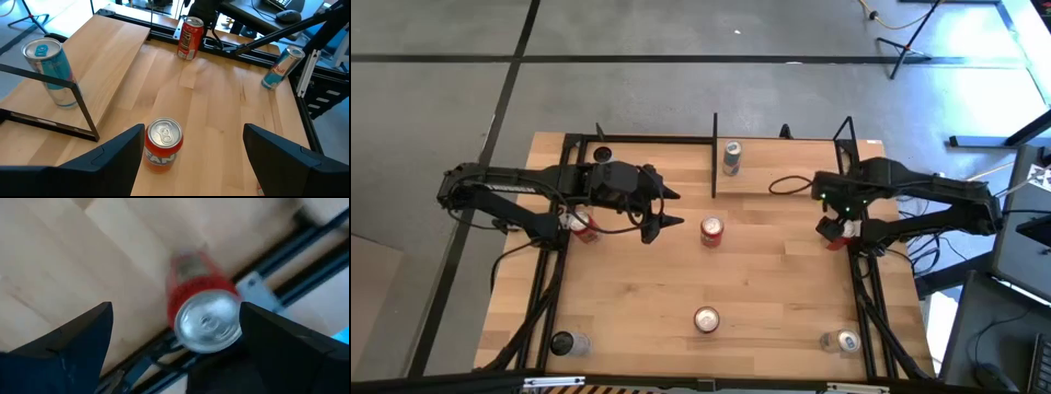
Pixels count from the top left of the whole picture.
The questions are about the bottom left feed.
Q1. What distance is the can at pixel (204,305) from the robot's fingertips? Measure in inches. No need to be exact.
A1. 2 inches

